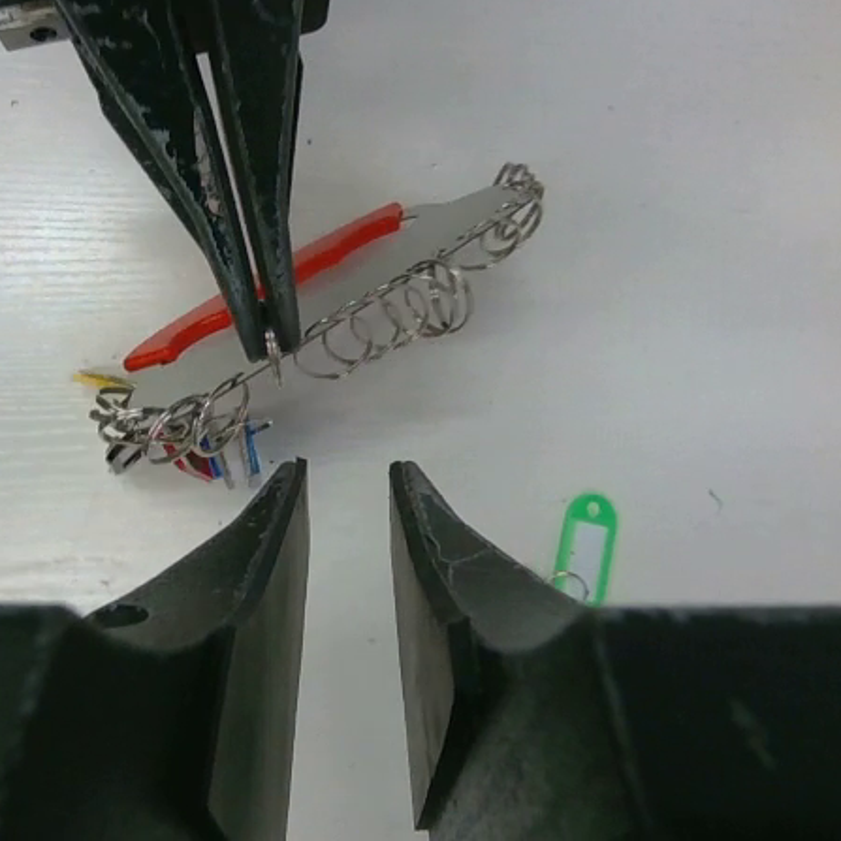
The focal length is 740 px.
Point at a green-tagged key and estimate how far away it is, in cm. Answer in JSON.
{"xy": [591, 522], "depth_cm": 28.9}
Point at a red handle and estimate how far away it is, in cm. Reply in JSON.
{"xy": [324, 253], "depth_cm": 27.7}
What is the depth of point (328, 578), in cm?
27.3
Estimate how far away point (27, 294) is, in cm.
26.2
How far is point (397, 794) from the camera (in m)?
0.272
